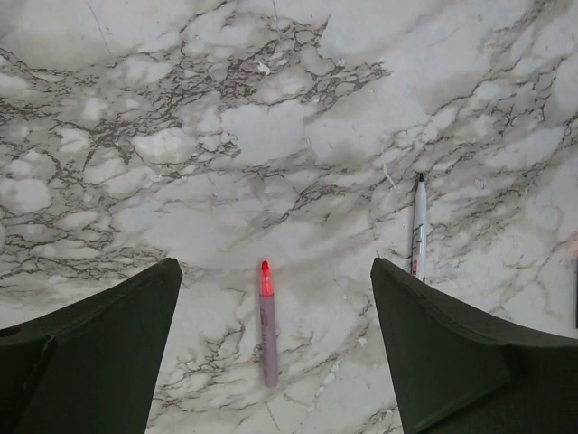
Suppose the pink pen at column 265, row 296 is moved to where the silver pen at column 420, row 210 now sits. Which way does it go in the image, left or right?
right
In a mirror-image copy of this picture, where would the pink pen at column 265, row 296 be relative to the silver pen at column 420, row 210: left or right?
right
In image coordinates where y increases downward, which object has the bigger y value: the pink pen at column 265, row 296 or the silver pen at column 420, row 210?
the pink pen
